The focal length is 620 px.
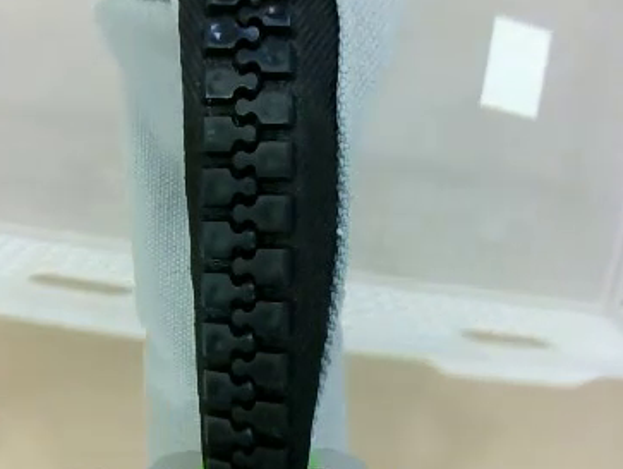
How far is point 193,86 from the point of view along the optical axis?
8.7 centimetres

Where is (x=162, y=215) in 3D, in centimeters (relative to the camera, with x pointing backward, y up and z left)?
(-12.1, 0.4, 2.9)

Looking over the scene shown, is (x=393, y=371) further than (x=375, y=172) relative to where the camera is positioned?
Yes

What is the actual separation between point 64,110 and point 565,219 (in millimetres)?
292

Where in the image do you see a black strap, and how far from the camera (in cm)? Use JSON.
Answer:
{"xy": [256, 200], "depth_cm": 8.8}

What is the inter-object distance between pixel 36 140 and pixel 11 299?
0.099 metres

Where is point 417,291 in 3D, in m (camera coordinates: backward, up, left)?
(-0.348, -0.032, -0.060)

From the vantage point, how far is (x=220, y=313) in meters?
0.090

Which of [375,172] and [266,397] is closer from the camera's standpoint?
[266,397]

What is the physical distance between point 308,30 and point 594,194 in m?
0.311

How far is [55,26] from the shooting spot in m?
0.304

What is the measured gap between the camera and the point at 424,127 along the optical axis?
334mm

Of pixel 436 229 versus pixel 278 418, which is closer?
pixel 278 418

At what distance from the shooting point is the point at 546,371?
0.291 metres

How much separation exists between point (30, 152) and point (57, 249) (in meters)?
0.057

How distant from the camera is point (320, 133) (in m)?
0.091

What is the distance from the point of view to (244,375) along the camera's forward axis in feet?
0.300

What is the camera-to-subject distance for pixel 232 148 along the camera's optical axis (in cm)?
8.7
